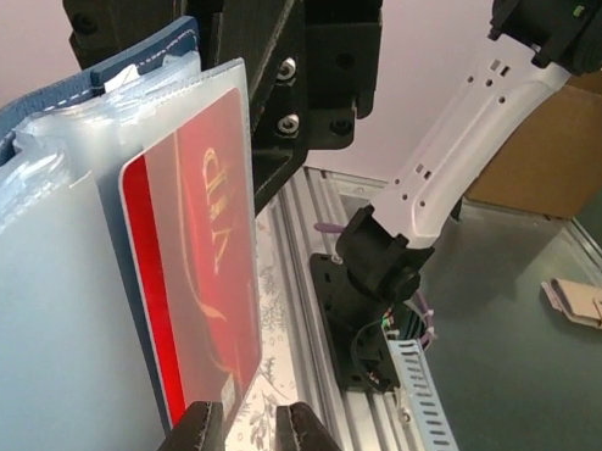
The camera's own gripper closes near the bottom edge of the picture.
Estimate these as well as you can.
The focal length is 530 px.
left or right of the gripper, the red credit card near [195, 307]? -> The answer is left.
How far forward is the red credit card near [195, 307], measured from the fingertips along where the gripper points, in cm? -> 2.3 cm forward.
